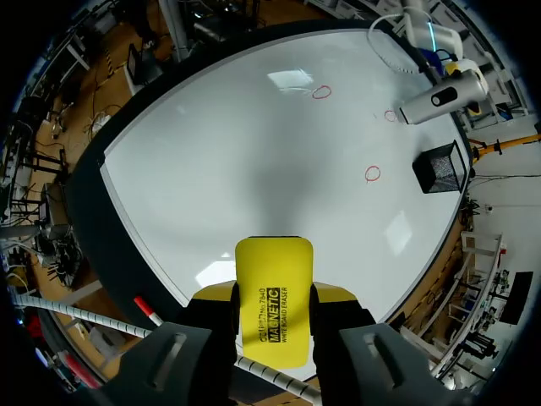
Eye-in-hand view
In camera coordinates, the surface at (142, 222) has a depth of 208 millimetres.
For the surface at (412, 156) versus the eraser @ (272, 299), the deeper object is the surface at (412, 156).
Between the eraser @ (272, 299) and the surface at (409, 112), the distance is 367 millimetres.
